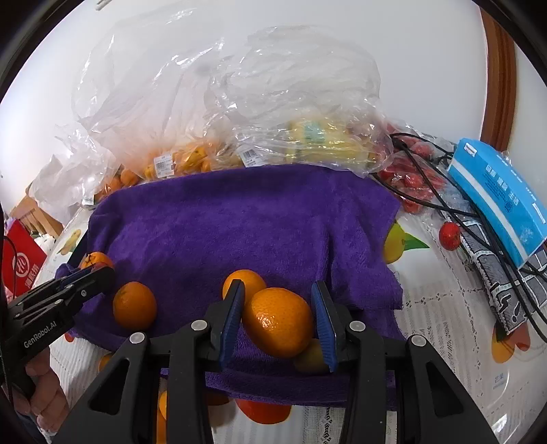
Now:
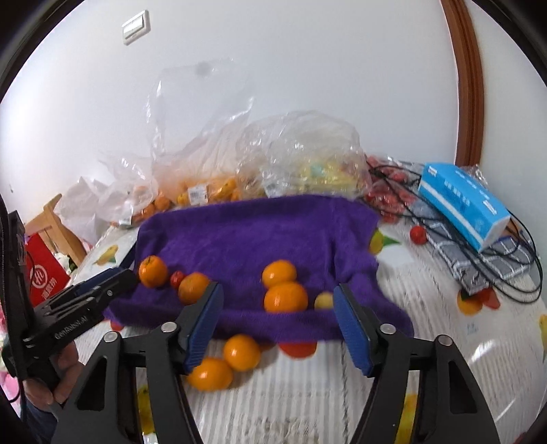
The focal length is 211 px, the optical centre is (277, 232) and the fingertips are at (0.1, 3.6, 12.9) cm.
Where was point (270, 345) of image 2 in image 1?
[223, 400]
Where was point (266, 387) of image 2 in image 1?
out of view
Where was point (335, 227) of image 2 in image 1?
[336, 215]
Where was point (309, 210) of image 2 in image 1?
[299, 187]
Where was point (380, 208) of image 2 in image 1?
[400, 190]
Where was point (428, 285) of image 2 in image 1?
[460, 317]
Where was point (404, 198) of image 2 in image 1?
[432, 180]
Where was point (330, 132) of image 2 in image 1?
[333, 72]
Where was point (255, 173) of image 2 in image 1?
[228, 135]
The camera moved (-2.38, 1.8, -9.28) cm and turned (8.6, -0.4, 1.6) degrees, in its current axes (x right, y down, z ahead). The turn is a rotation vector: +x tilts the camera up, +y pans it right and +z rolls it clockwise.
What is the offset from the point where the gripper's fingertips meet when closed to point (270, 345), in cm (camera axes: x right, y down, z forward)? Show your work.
Same point in image 1: (223, 400)
Lens distortion: too large to triangulate
Depth ~ 18.1 cm
Right of the camera ~ -0.7 cm
Down from the camera ~ 10.8 cm
Offset = (right, down, depth) - fingertips = (-0.7, 10.8, 18.1) - (0.1, 3.6, 12.9) = (-0.8, 7.2, 5.2) cm
Between the fingers? no
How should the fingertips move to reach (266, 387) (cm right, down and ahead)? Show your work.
Same point in image 1: out of view, so can't triangulate
Depth ~ 14.7 cm
Right of the camera ~ -1.0 cm
Down from the camera ~ 13.5 cm
Offset = (right, down, depth) - fingertips = (-1.0, 13.5, 14.7) - (0.1, 3.6, 12.9) = (-1.1, 9.9, 1.8) cm
Between the fingers? no
